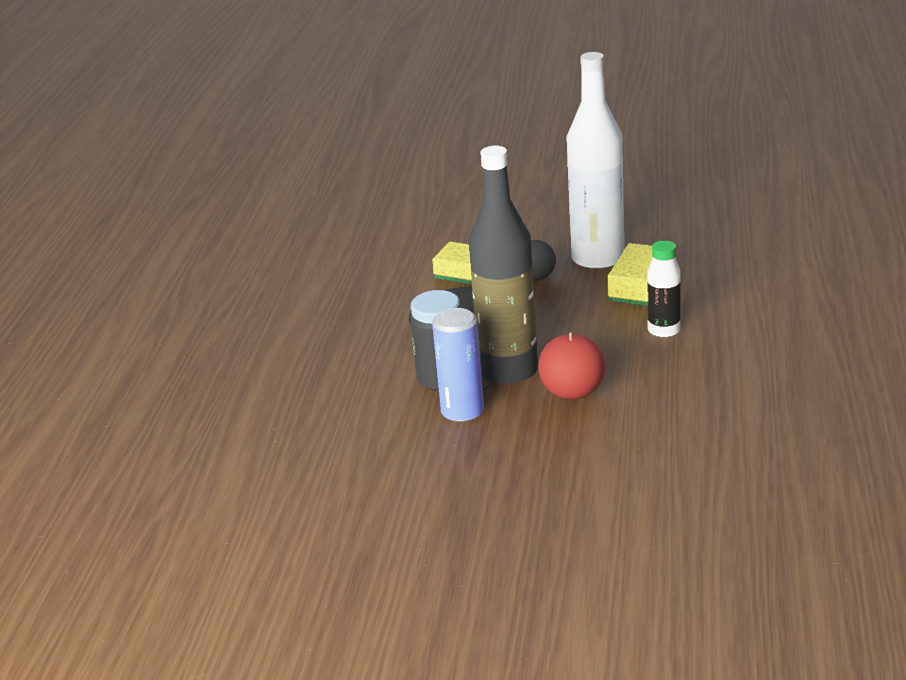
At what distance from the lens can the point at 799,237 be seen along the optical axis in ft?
6.958

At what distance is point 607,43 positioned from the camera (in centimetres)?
284.5

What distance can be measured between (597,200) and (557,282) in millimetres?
128

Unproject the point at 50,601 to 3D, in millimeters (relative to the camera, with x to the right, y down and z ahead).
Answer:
(-427, 277, 1563)

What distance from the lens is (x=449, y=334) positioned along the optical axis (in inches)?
67.73

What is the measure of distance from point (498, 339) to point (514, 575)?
14.69 inches

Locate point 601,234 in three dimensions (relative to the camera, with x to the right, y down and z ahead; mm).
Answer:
(208, -147, 2062)

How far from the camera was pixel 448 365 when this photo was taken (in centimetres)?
174.5

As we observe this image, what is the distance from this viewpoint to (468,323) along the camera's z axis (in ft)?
5.658

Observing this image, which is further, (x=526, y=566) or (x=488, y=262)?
(x=488, y=262)

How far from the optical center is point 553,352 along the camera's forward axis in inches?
70.03

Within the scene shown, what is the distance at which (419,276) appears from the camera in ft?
6.922

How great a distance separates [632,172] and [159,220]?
75.4 cm

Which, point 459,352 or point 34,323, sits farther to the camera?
point 34,323

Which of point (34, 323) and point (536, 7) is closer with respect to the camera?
point (34, 323)

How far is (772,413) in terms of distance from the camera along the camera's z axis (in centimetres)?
175.4

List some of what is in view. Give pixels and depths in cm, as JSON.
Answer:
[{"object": "bottle", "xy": [595, 174], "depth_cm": 201.4}]

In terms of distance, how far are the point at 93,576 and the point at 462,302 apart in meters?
0.661
